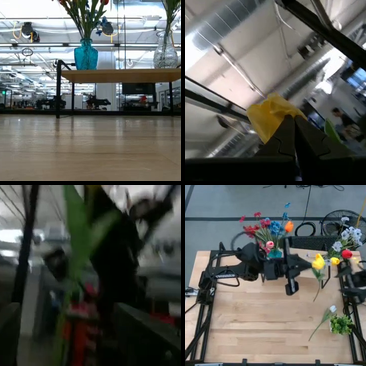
nearer the camera? the spot at x=176, y=353 or the spot at x=134, y=355

That would be the spot at x=176, y=353.

Can you estimate how far the spot at x=95, y=256 is from the spot at x=0, y=361?

About 238 mm apart.

Are the camera and the spot at x=95, y=256 separated by more than 730 mm? Answer yes or no.

no

How much is the distance from the spot at x=176, y=353 to the spot at x=103, y=231?

Somewhere around 209 mm.

How far does the spot at x=0, y=361 lie from the point of view of this shot?

It's about 69 mm away.

How far is the spot at x=103, y=231 from me, looking through this camera?

Depth: 263 mm.

Is the separation between the spot at x=101, y=214 and the camera under 130 mm? Answer yes or no.

no

What distance separates the spot at x=125, y=312 from the camera?

I'd say 97 mm.

